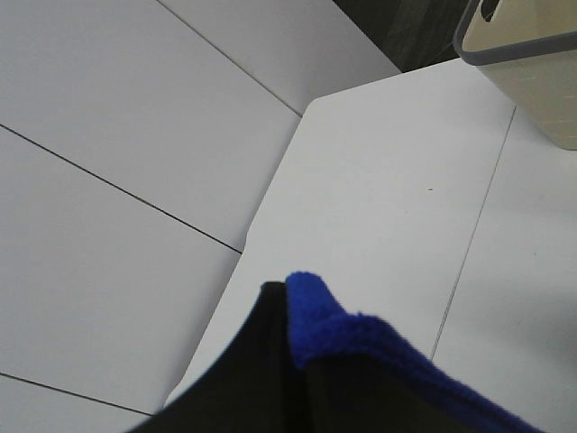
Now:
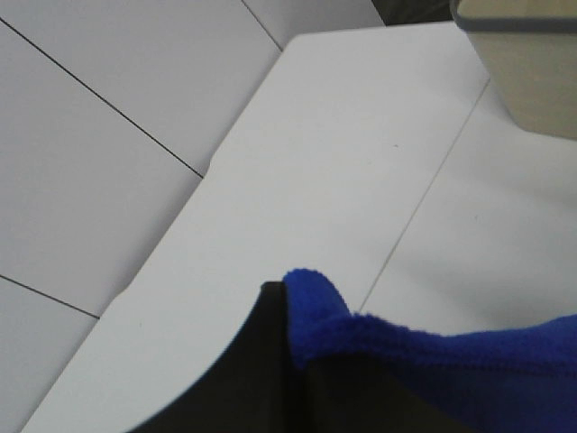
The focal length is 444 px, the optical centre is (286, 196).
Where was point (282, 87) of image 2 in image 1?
[306, 150]
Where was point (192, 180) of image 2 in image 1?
[231, 258]
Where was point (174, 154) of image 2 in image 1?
[211, 235]
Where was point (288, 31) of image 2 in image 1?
[305, 96]
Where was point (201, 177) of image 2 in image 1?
[240, 253]
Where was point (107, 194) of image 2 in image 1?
[151, 286]
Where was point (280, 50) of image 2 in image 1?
[300, 116]
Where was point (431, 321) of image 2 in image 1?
[509, 383]
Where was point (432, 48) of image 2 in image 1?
[449, 86]
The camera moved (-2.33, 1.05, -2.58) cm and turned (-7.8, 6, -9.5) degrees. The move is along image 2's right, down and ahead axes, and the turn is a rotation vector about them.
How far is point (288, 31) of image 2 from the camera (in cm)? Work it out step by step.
In image 1: (305, 96)
Lens distortion: small
Corrected for the turn = (305, 96) rotated by (7.8, -6, 9.5) degrees = (280, 31)
Disparity in x = 280 - 288 = -8 px, too small to triangulate
Depth by eye ≈ 122.7 cm
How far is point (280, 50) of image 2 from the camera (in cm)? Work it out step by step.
In image 1: (300, 116)
Lens distortion: small
Corrected for the turn = (300, 116) rotated by (7.8, -6, 9.5) degrees = (272, 51)
Disparity in x = 272 - 280 = -8 px, too small to triangulate
Depth by eye ≈ 122.0 cm
